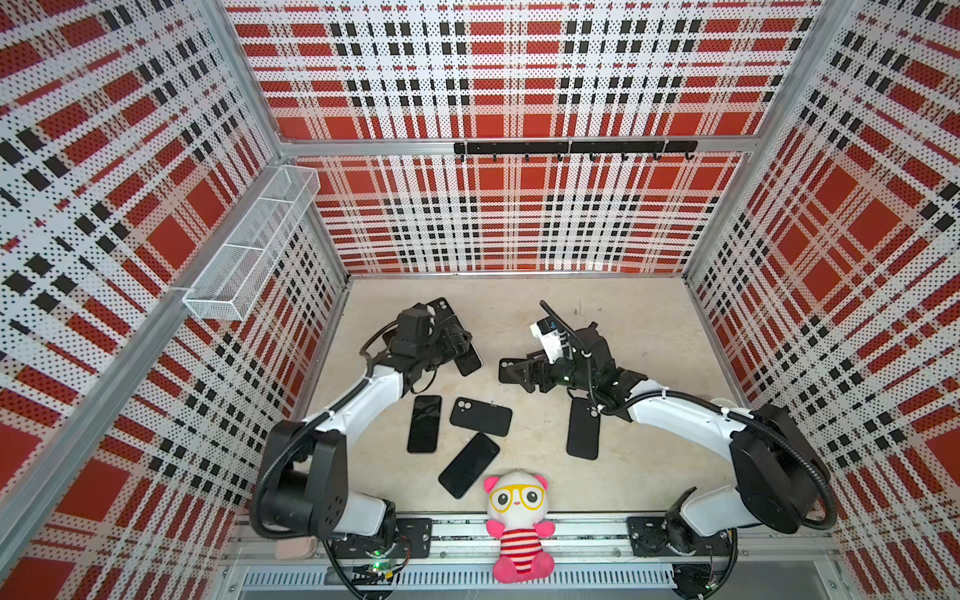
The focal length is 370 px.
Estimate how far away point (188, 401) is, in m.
0.66
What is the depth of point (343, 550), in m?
0.73
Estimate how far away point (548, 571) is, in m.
0.66
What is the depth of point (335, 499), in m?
0.45
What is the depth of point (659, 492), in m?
0.82
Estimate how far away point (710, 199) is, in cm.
105.6
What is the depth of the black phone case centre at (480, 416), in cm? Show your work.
True size ≈ 15.3 cm
Opposite edges: (451, 409), (510, 422)
Size in the image = √((510 − 451)² + (422 − 409)²) = 60 px
Distance = focal length × true size ÷ size in the image = 370 × 15.3 ÷ 60 = 94.3 cm
